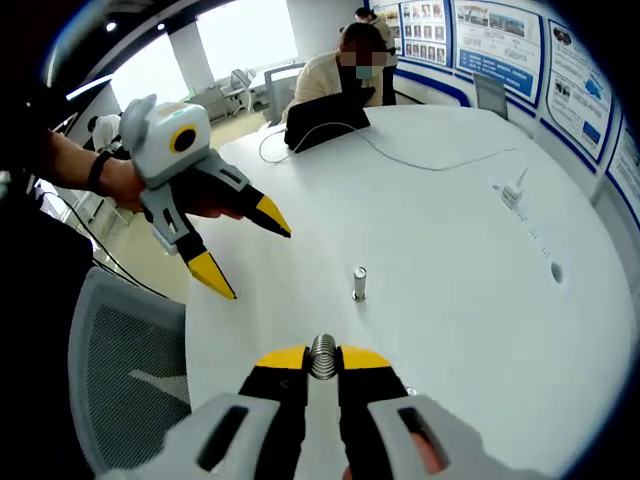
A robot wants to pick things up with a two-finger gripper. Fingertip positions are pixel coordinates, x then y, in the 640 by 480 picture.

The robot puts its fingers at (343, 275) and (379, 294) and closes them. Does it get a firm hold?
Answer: Yes

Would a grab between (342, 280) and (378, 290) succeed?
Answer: Yes

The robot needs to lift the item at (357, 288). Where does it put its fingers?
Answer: [[344, 285], [375, 286]]

